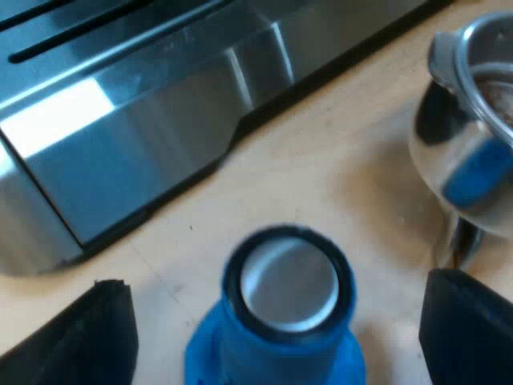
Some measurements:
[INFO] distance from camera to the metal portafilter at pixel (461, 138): 0.124 m
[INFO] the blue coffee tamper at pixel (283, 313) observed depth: 0.086 m
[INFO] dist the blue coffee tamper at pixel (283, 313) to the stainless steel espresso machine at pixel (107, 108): 0.080 m
